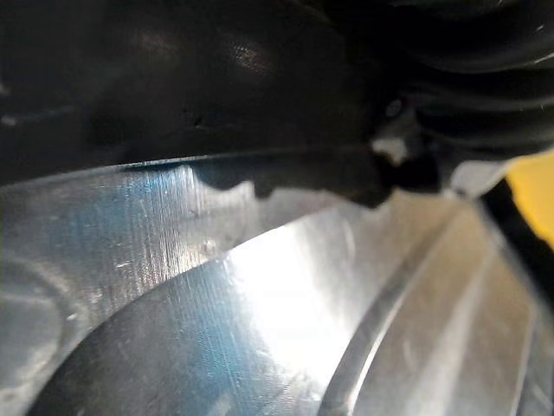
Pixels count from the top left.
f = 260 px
Which is farther from the spot the photo was taken from, the spot at column 250, row 113 or the spot at column 67, row 77? Tell me briefly. Answer: The spot at column 250, row 113 is the farther one.
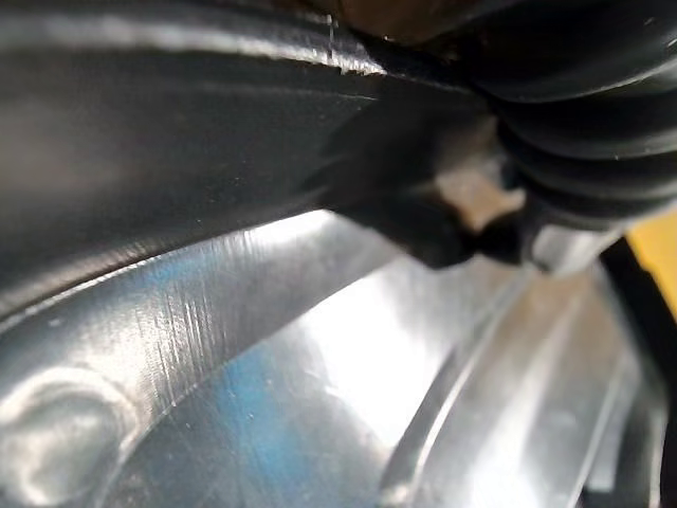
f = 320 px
Which is farther from the spot the photo was taken from, the spot at column 230, row 67 or the spot at column 38, row 297? Tell me briefly. Answer: The spot at column 38, row 297 is the farther one.
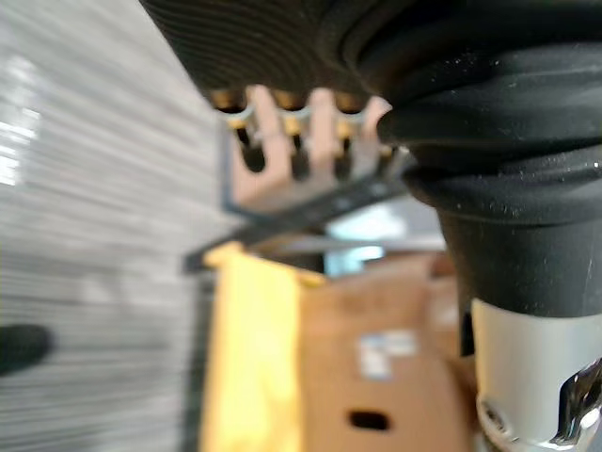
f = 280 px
Which is farther from the spot the photo was taken from, the spot at column 169, row 208 or the spot at column 578, row 168? Tell me briefly. Answer: The spot at column 169, row 208 is the farther one.
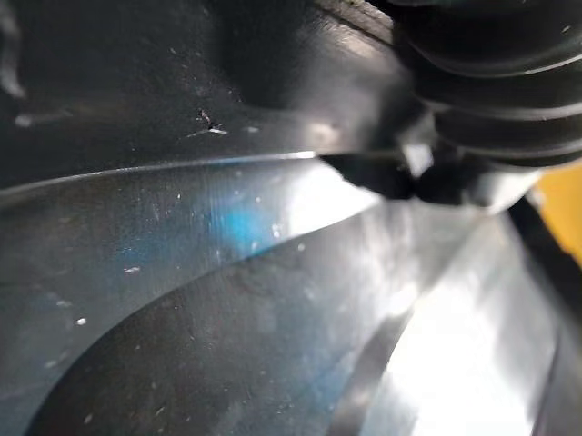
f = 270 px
Which is farther from the spot the photo was taken from, the spot at column 135, row 138 or the spot at column 314, row 372? Tell me briefly. Answer: The spot at column 314, row 372 is the farther one.
